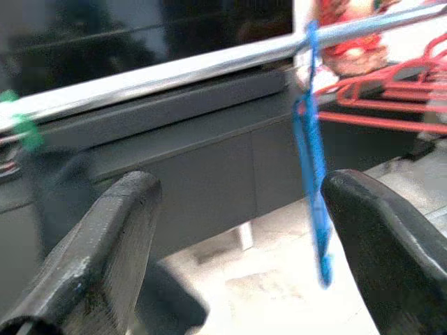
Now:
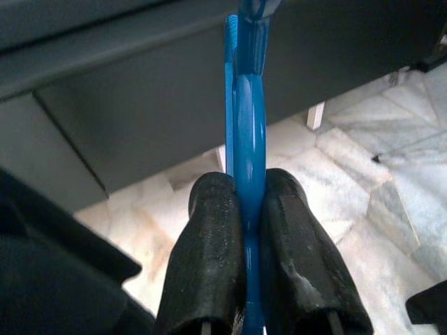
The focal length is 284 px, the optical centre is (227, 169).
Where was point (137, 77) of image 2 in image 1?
[190, 166]
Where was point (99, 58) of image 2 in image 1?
[165, 153]
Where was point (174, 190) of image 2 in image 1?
[200, 264]
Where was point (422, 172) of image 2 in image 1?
hidden
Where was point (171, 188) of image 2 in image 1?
[197, 262]
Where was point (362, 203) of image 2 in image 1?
hidden
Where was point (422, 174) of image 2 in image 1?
hidden
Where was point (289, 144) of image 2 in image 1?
[302, 222]
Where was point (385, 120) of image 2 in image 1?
hidden
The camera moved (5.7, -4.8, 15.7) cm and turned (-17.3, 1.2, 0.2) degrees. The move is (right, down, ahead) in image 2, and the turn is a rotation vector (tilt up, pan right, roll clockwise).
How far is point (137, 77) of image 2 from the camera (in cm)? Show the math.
Same point in image 1: (190, 166)
Lens distortion: small
Corrected for the turn = (190, 166) rotated by (17.3, -1.2, -0.2) degrees = (182, 77)
Parallax in x = 182 − 137 = 45 px
Pixels from centre = 182 − 227 = -45 px
Depth = (focal length × move right − pixels from centre × move ahead) ÷ parallax = (284 × 5.7 − (-45) × 15.7) ÷ 45 = (1618.8 − (-706.5)) ÷ 45 = 2325.3 ÷ 45 = 51.7 cm
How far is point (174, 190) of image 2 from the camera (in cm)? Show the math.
Same point in image 1: (200, 264)
Lens distortion: small
Corrected for the turn = (200, 264) rotated by (17.3, -1.2, -0.2) degrees = (196, 175)
Parallax in x = 196 − 174 = 22 px
Pixels from centre = 196 − 227 = -31 px
Depth = (focal length × move right − pixels from centre × move ahead) ÷ parallax = (284 × 5.7 − (-31) × 15.7) ÷ 22 = (1618.8 − (-486.7)) ÷ 22 = 2105.5 ÷ 22 = 95.7 cm
